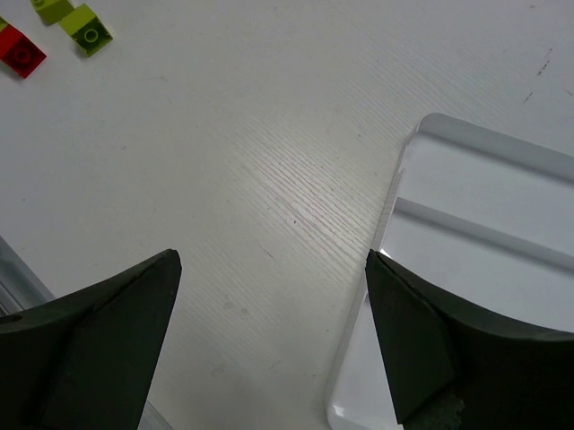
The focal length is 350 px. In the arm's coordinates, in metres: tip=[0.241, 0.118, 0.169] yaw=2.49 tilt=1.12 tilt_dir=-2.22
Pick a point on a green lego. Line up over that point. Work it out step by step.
Green lego: at (81, 24)
Spot straight below the gripper: (281, 282)
Offset right in the picture ≈ -0.187 m
Offset up in the picture ≈ 0.230 m
Picture right, in the arm's axes = (cos(yaw), sin(yaw)) = (cos(2.49), sin(2.49)) = (-0.795, 0.606)
Picture up, in the arm's axes = (-sin(yaw), cos(yaw)) = (-0.606, -0.795)
Move = offset right × picture right + offset up × picture up = -0.187 × (-0.795, 0.606) + 0.230 × (-0.606, -0.795) = (0.009, -0.296) m
Target = tip + move = (0.241, 0.118) + (0.009, -0.296) = (0.250, -0.178) m
Distance to move = √(0.009² + (-0.296)²) = 0.296 m
Lined up to begin with (within 0.02 m)? 0.296 ≥ 0.02, so no
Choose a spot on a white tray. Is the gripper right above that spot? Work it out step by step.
White tray: at (477, 219)
Spot straight below the gripper: (281, 282)
Offset right in the picture ≈ 0.171 m
Offset up in the picture ≈ 0.054 m
Picture right, in the arm's axes = (cos(yaw), sin(yaw)) = (cos(2.49), sin(2.49)) = (-0.795, 0.606)
Picture up, in the arm's axes = (-sin(yaw), cos(yaw)) = (-0.606, -0.795)
Move = offset right × picture right + offset up × picture up = 0.171 × (-0.795, 0.606) + 0.054 × (-0.606, -0.795) = (-0.169, 0.061) m
Target = tip + move = (0.241, 0.118) + (-0.169, 0.061) = (0.072, 0.179) m
Distance to move = √((-0.169)² + 0.061²) = 0.180 m
Lined up (within 0.02 m)? 0.180 ≥ 0.02, so no
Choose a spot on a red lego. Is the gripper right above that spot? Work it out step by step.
Red lego: at (21, 54)
Spot straight below the gripper: (281, 282)
Offset right in the picture ≈ -0.251 m
Offset up in the picture ≈ 0.211 m
Picture right, in the arm's axes = (cos(yaw), sin(yaw)) = (cos(2.49), sin(2.49)) = (-0.795, 0.606)
Picture up, in the arm's axes = (-sin(yaw), cos(yaw)) = (-0.606, -0.795)
Move = offset right × picture right + offset up × picture up = -0.251 × (-0.795, 0.606) + 0.211 × (-0.606, -0.795) = (0.072, -0.320) m
Target = tip + move = (0.241, 0.118) + (0.072, -0.320) = (0.313, -0.202) m
Distance to move = √(0.072² + (-0.320)²) = 0.328 m
Lined up (within 0.02 m)? 0.328 ≥ 0.02, so no
